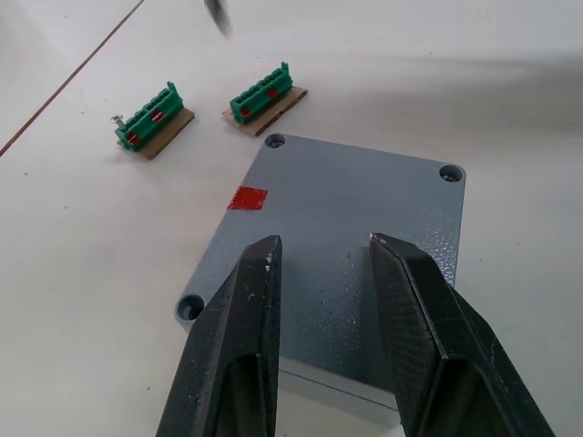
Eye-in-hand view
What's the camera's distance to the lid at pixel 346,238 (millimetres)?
107
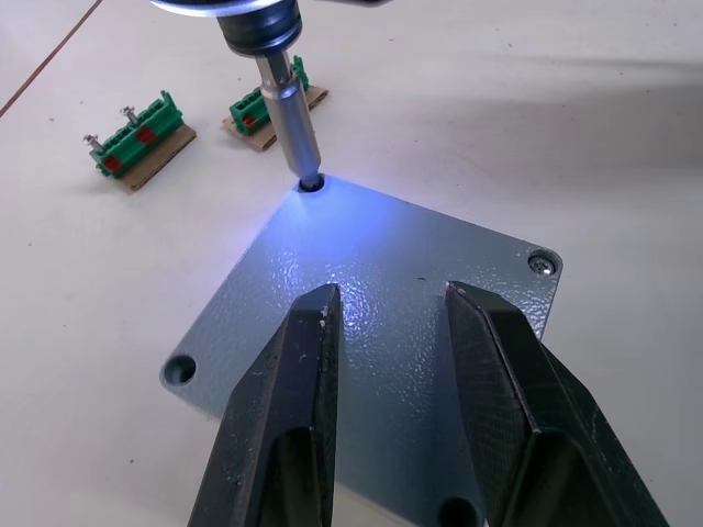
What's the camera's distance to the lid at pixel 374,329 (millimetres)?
102
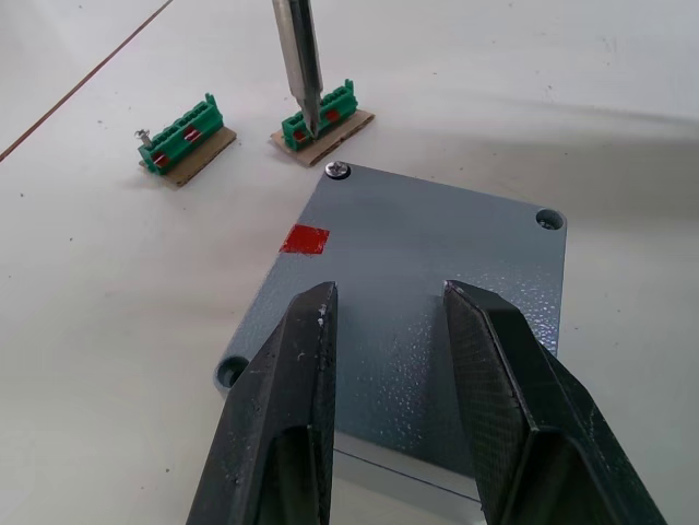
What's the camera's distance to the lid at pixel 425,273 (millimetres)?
107
